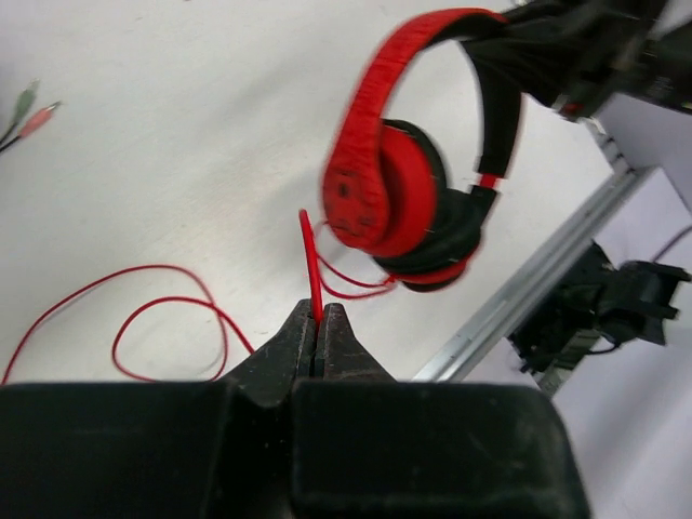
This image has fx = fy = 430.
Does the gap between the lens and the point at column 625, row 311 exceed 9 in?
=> Yes
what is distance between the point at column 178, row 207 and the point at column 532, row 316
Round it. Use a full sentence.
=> The actual distance between the point at column 178, row 207 and the point at column 532, row 316 is close to 18 in.
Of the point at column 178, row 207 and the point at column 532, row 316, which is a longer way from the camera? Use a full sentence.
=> As for the point at column 178, row 207 and the point at column 532, row 316, the farther away is the point at column 532, row 316.
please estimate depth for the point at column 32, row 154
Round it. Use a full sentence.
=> From where the picture was taken, the point at column 32, row 154 is about 15 in away.
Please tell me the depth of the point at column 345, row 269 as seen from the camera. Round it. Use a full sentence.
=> The image puts the point at column 345, row 269 at a depth of 19 in.
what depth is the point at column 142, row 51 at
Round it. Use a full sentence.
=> The camera is separated from the point at column 142, row 51 by 17 in.
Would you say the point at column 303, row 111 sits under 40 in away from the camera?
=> Yes
